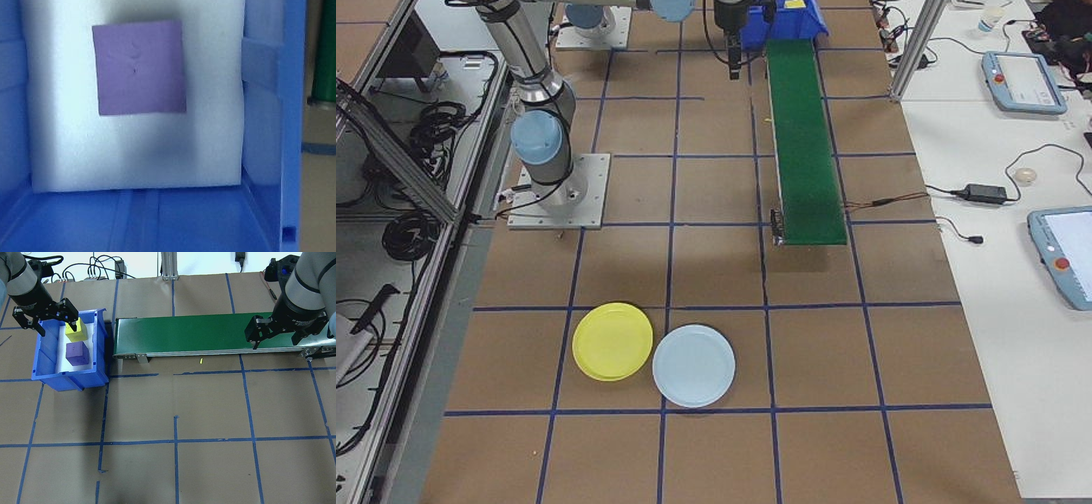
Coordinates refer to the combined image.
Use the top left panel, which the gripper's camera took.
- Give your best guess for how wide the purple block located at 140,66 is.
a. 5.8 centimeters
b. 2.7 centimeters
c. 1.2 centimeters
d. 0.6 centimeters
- a.
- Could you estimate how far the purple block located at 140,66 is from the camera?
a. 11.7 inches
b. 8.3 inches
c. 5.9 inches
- a.
